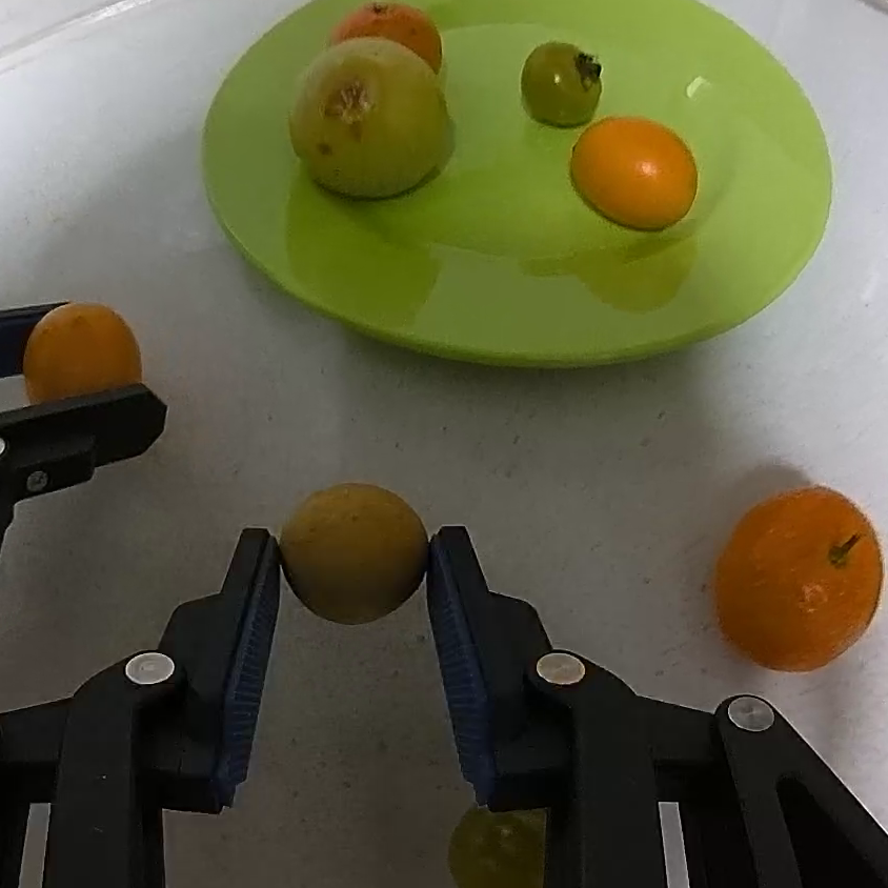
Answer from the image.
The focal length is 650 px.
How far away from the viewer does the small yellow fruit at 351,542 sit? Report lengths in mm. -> Somewhere near 111mm.
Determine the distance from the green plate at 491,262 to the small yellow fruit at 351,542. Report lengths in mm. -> Best guess: 100mm.
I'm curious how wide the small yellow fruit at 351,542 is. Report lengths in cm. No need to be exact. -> Roughly 3cm.
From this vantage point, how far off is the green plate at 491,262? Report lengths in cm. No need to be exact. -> I'd estimate 18cm.
